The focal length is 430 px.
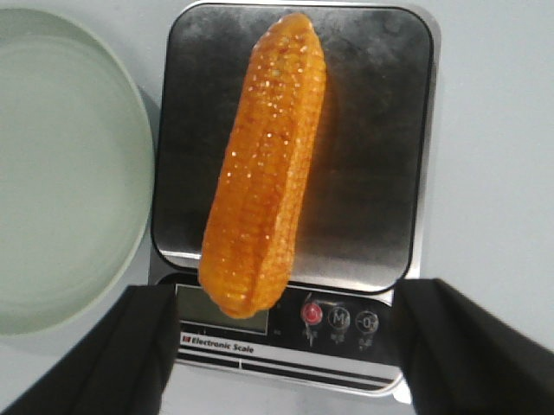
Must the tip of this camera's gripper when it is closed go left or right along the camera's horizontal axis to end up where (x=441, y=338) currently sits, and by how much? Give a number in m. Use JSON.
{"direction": "right", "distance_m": 0.034}

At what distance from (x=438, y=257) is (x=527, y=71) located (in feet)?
0.37

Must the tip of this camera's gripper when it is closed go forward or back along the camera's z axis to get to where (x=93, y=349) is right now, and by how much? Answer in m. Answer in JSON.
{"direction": "back", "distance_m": 0.031}

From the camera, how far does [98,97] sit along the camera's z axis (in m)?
0.27

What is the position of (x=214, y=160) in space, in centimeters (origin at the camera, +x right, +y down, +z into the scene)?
(-3.2, -2.0, 22.6)

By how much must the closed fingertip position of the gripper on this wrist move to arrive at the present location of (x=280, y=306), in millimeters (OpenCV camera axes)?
(0, 28, 117)

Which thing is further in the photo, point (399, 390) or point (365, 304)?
point (399, 390)

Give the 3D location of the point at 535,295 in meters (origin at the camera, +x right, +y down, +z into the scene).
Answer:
(0.143, 0.054, 0.235)

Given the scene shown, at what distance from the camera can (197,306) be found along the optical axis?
0.24 m

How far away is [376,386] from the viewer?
0.741 ft

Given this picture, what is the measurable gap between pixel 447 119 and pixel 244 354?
0.574 feet

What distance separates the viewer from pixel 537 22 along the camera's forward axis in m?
0.24

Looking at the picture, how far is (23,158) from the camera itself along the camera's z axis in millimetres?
281

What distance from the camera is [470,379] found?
0.282 ft

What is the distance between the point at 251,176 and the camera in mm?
182

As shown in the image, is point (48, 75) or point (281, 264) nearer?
point (281, 264)

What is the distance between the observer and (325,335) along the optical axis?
230 millimetres

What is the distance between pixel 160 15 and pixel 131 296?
0.711 feet

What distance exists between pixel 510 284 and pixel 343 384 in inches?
4.22

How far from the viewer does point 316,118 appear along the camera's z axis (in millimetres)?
191

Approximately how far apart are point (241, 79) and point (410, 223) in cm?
11.3

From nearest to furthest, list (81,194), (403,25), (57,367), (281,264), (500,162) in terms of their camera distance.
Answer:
(57,367)
(281,264)
(403,25)
(500,162)
(81,194)

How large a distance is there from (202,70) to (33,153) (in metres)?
0.14

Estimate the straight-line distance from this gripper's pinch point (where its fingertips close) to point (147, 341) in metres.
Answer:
0.04

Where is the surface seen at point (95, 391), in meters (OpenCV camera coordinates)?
(-0.031, 0.034, 0.076)

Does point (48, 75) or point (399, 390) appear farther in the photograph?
point (48, 75)

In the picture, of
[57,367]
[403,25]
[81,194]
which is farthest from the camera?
[81,194]
